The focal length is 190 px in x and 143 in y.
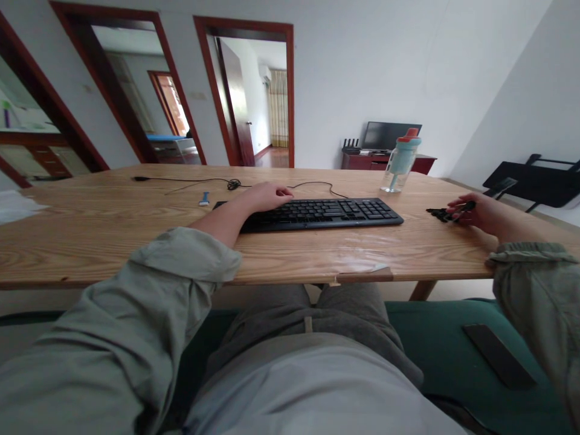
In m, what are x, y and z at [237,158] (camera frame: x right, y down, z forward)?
(-0.750, -1.155, 2.857)

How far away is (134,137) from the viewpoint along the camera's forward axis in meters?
2.66

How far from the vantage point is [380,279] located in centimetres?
27.1

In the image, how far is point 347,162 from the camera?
7.540ft

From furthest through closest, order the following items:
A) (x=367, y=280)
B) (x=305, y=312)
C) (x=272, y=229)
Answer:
(x=305, y=312) → (x=272, y=229) → (x=367, y=280)

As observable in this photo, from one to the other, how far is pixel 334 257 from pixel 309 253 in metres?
0.04

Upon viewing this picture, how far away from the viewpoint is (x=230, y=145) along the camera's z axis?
2.62 meters

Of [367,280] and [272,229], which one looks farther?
[272,229]

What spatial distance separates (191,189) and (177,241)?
42.8 centimetres

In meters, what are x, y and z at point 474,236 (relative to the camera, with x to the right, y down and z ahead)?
(0.393, 0.055, 0.346)

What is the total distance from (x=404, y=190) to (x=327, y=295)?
0.52 meters

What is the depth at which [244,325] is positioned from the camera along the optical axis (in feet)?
1.38

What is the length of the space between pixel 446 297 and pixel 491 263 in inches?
32.58

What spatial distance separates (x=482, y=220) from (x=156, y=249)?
0.52 meters

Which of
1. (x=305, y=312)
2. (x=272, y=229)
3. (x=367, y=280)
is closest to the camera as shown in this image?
(x=367, y=280)

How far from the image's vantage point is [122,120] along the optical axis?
93.77 inches

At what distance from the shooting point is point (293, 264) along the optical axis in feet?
0.98

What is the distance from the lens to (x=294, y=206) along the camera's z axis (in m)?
0.44

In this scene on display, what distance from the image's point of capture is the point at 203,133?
243.3 cm

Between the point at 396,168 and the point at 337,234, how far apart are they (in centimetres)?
38.4

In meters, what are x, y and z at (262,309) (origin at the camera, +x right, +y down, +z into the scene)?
(-0.064, 0.294, 0.473)
